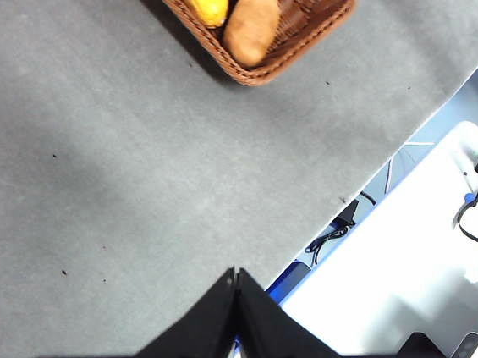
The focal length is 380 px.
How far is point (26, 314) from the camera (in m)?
0.35
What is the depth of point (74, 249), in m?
0.38
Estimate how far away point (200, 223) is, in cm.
41.7
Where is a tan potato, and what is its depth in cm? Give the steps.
Position in the image: (250, 30)
Opposite edges: (228, 21), (273, 37)
Apparent span = √((273 - 228)² + (37 - 21)²) = 48 px
Physical span ≈ 5.6 cm
Depth = focal length × physical span / apparent span = 380 × 5.6 / 48 = 44.3 cm
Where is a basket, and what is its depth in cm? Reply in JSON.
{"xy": [307, 20], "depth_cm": 50.3}
